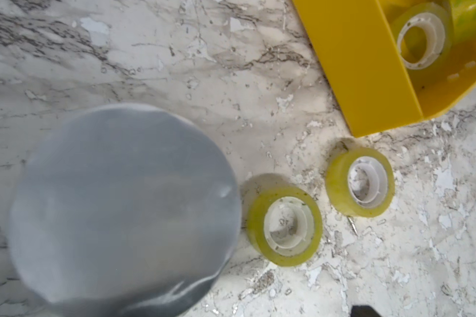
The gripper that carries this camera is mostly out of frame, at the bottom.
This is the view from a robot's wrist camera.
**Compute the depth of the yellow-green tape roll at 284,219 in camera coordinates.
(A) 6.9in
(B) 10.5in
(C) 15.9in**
A

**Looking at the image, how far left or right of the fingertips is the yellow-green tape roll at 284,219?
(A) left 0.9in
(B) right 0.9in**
B

